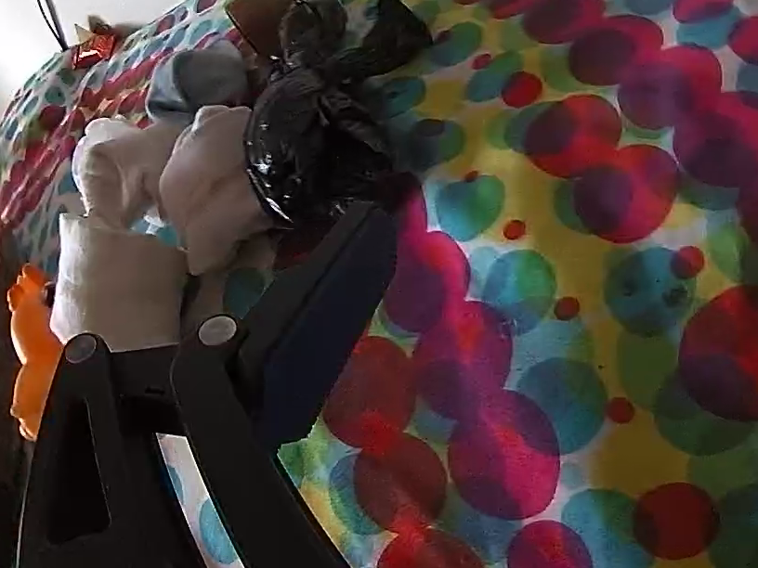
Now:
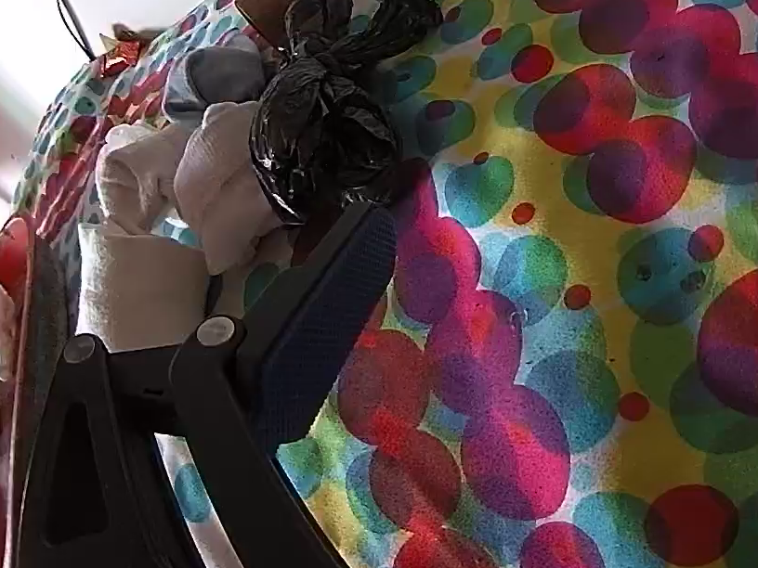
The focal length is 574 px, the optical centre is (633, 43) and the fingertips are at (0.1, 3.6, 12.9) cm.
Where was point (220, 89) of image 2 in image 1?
[206, 91]
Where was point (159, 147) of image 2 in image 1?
[145, 143]
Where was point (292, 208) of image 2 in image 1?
[285, 213]
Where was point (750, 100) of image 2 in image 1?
[730, 134]
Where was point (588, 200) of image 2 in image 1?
[576, 220]
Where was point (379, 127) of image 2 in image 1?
[376, 141]
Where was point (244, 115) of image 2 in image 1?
[237, 119]
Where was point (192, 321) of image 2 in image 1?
[173, 320]
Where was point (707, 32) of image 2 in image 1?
[690, 70]
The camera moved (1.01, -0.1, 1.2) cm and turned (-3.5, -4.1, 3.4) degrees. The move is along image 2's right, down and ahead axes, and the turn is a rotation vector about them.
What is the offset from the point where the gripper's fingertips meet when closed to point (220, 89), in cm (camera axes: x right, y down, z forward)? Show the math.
Same point in image 1: (206, 91)
Lens distortion: too large to triangulate
Depth by eye ≈ 22.2 cm
Right of the camera ≈ -19.8 cm
Down from the camera ≈ 2.2 cm
From the fingertips = (right, down, depth) − fingertips = (-19.8, 2.2, 22.2) − (0.1, 3.6, 12.9) = (-19.9, -1.4, 9.3) cm
Would the fingertips close on that exact spot? no
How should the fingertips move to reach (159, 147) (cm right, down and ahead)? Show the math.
Same point in image 1: (145, 143)
Lens distortion: noticeable, but triangulation still works here
Corrected for the turn = (145, 143) rotated by (3.5, 4.1, -3.4) degrees = (221, 128)
Shift in x = 221 − 159 = 62 px
Pixels from centre = 221 − 633 = -412 px
Depth = (focal length × move right − pixels from centre × move ahead) ÷ shift = (574 × 1.01 − (-412) × 1.2) ÷ 62 = (579.74 − (-494.4)) ÷ 62 = 1074.14 ÷ 62 = 17.3 cm
Right of the camera ≈ -19.6 cm
Down from the camera ≈ 4.3 cm
From the fingertips = (right, down, depth) − fingertips = (-19.6, 4.3, 17.3) − (0.1, 3.6, 12.9) = (-19.7, 0.7, 4.4) cm
Would the fingertips close on that exact spot? no
